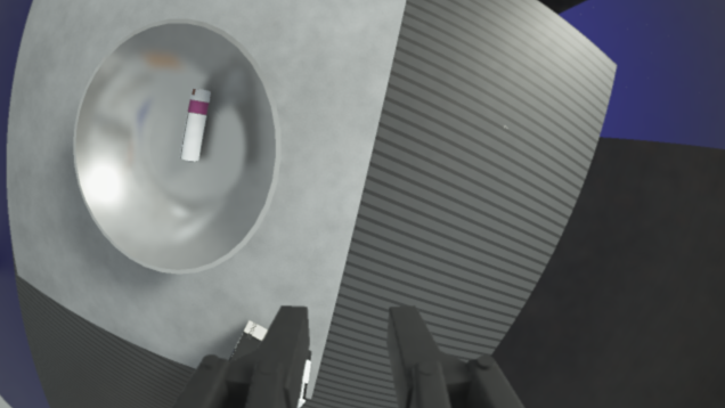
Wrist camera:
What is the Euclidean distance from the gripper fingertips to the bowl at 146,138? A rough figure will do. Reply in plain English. From the fingertips, the distance to the bowl at 146,138 comes to 0.21 meters.
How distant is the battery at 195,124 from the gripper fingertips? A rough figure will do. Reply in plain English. The gap from the gripper tips to the battery at 195,124 is around 0.16 meters.
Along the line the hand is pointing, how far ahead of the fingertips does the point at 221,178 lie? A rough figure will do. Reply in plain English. The forward offset of the point at 221,178 from the gripper's fingertips along the gripper's pointing direction is 0.12 meters.
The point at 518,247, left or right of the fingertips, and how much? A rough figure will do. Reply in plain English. The TCP must translate sideways to align with the point at 518,247, by 0.14 meters to the right.
